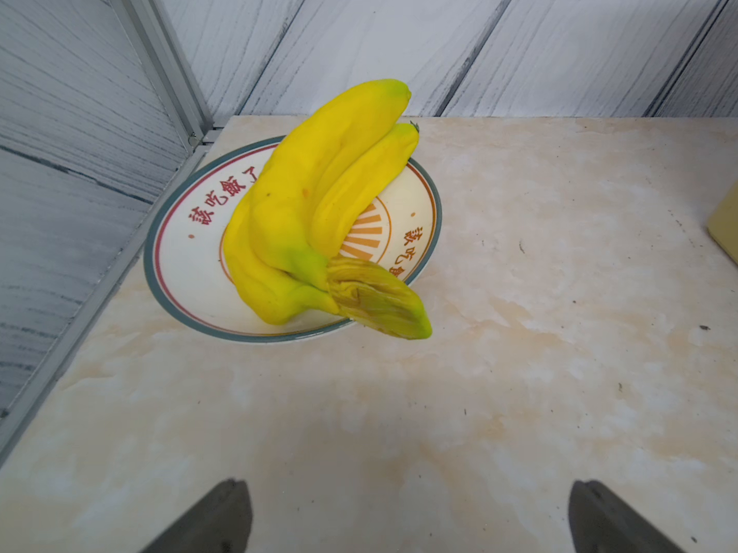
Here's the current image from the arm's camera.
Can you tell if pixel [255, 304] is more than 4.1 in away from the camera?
Yes
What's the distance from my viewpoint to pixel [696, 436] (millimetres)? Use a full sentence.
In camera coordinates, pixel [696, 436] has a depth of 157 mm.
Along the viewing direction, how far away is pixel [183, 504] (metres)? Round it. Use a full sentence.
The distance between the lens and pixel [183, 504] is 0.16 m.
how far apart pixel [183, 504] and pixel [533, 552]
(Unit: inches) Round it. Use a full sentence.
A straight line from pixel [183, 504] to pixel [533, 552] would be 6 in long.
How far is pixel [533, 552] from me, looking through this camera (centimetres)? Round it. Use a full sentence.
The distance from the camera to pixel [533, 552] is 14 cm.
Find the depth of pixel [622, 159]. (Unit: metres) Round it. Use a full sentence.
The range from the camera to pixel [622, 159] is 0.30 m.
